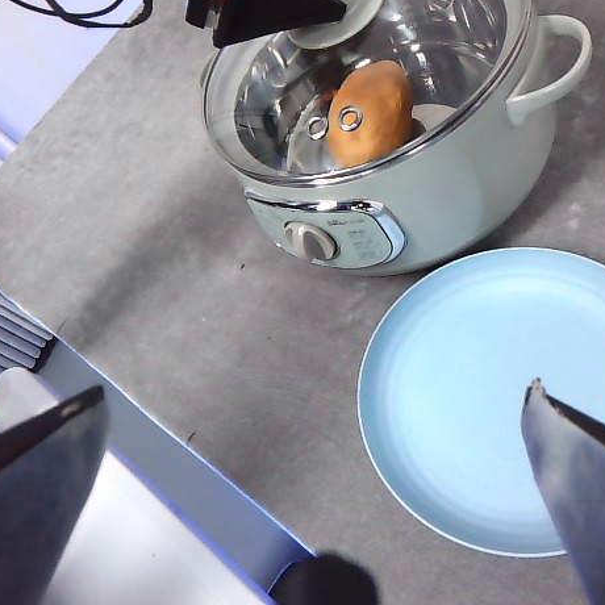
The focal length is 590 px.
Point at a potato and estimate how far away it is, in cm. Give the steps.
Position in the image: (370, 109)
Edges: (329, 120), (412, 104)
Apparent span = sqrt((412 - 329)^2 + (120 - 104)^2) = 85 px
Actual span: about 6.4 cm
Depth = focal length * actual span / apparent span = 590 * 6.4 / 85 = 44.4 cm
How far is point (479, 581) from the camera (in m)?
0.35
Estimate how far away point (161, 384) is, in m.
0.52
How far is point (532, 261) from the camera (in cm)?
41.2
